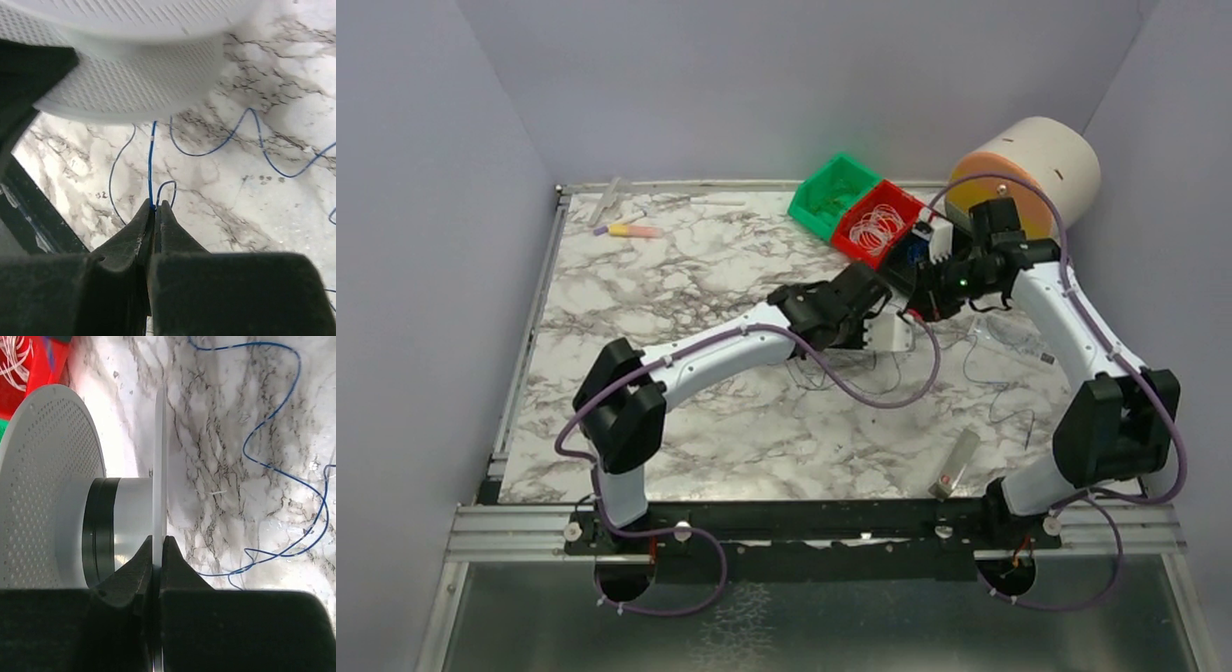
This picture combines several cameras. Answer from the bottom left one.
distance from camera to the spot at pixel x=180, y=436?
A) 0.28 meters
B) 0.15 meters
A) 0.28 meters
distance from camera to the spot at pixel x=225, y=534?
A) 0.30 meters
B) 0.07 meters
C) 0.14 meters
A) 0.30 meters
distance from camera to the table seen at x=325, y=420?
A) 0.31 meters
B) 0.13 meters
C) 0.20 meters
C) 0.20 meters
